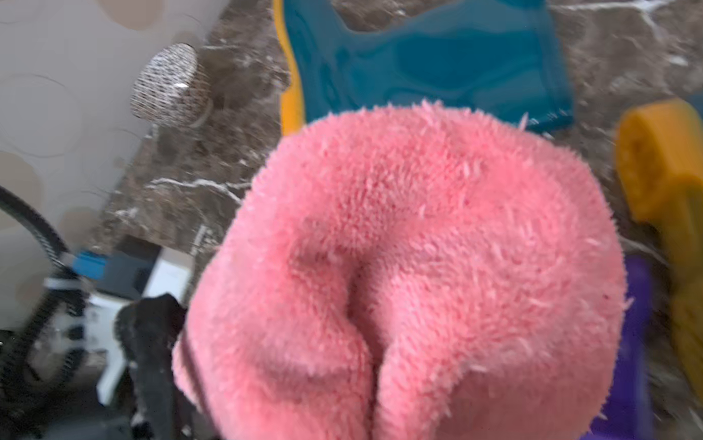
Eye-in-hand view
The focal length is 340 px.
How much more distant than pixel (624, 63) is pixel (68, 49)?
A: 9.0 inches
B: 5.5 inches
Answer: A
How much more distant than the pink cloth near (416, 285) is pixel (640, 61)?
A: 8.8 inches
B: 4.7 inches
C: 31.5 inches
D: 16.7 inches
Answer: A
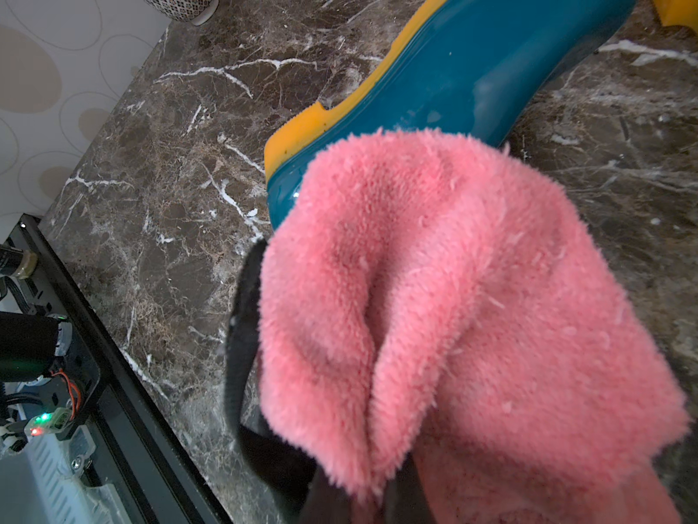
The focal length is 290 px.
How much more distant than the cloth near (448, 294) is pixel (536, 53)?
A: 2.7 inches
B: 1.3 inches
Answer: A
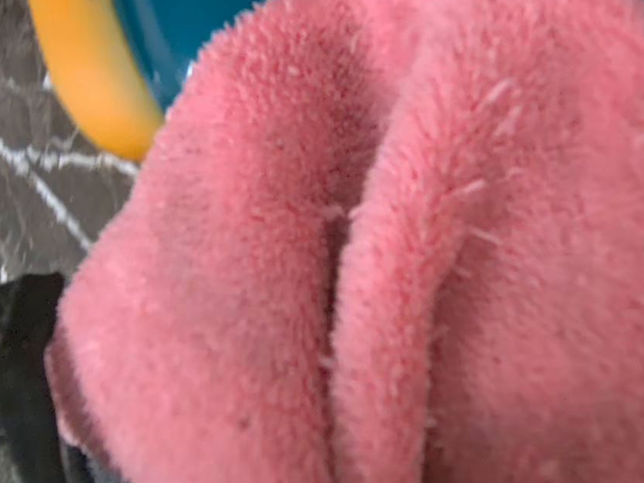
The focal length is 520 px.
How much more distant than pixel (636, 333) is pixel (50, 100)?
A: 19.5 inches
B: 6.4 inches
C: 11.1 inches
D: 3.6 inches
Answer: B
